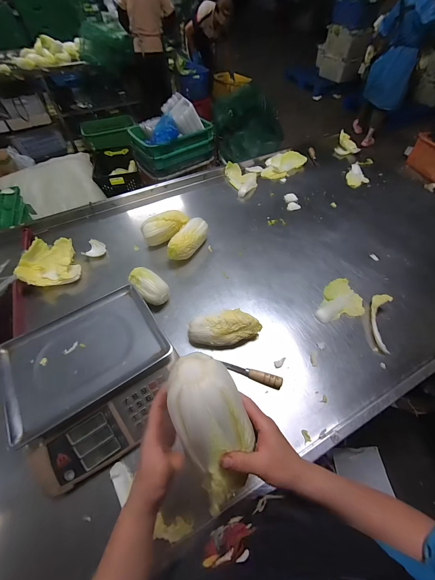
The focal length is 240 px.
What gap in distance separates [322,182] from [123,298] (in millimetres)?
1008

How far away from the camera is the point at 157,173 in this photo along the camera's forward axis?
5.758 ft

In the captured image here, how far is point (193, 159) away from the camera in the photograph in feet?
5.884

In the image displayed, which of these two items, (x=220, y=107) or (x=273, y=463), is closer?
(x=273, y=463)

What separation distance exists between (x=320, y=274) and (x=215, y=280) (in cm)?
35.4

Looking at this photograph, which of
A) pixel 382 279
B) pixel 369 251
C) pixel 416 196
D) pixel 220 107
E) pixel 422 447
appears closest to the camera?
pixel 382 279

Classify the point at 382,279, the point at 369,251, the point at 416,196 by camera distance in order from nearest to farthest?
the point at 382,279 → the point at 369,251 → the point at 416,196

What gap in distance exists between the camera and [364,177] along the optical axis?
1.091m

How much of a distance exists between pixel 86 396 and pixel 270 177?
110.7cm

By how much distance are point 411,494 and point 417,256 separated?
106.4 centimetres

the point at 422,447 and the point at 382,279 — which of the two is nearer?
the point at 382,279

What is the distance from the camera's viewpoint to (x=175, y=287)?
0.774 meters

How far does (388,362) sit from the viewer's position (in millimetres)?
621

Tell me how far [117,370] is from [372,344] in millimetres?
665

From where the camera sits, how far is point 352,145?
1.229 metres

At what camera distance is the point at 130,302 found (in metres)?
0.606

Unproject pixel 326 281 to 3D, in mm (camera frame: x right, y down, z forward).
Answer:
(356, -29, 773)

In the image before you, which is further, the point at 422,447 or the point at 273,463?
the point at 422,447

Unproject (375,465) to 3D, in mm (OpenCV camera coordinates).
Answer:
(736, 816, 1096)

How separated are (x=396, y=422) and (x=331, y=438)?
39.86 inches

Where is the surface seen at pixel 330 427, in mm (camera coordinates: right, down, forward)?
(257, 313, 535)

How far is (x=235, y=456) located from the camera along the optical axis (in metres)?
0.272

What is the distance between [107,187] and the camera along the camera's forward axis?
6.574 feet
